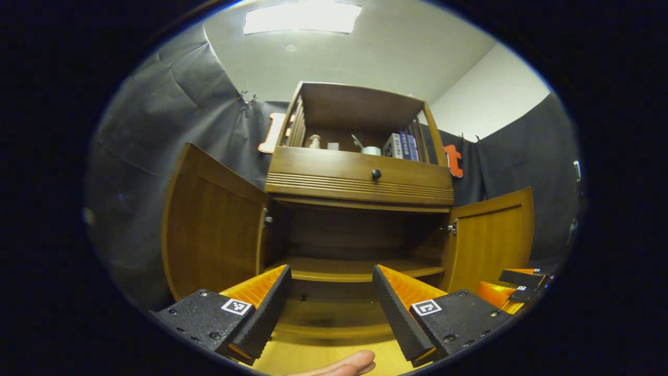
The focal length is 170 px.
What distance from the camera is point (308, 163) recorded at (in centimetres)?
36.9

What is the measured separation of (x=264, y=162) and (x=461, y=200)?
104.6cm

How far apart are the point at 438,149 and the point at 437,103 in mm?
1658

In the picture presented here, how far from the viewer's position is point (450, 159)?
76.7cm

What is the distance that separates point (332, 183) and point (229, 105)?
747mm

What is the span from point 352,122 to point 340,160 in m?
0.434

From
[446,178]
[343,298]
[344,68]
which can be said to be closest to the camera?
[446,178]

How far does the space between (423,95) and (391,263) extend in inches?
78.04

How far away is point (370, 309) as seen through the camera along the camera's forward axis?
0.483 m

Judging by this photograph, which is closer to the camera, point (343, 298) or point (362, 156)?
point (362, 156)

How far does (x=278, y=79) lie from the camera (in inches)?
51.23

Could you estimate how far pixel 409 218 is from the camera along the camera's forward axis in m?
0.612

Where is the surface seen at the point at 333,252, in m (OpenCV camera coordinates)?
(0.002, 0.282, 0.632)

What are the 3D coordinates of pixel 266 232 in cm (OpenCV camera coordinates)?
(-15.4, 10.9, 35.2)

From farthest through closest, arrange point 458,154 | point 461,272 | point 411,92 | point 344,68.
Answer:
point 411,92 → point 344,68 → point 458,154 → point 461,272

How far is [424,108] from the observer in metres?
0.510

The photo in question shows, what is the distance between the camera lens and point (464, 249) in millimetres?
287

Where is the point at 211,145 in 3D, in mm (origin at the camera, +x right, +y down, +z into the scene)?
(-497, -208, 527)

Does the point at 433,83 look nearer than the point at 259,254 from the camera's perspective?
No

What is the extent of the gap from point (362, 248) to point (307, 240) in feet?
0.749

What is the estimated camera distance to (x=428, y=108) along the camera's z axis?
494mm

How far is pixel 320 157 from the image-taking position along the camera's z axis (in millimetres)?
375

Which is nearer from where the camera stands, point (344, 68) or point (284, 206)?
point (284, 206)
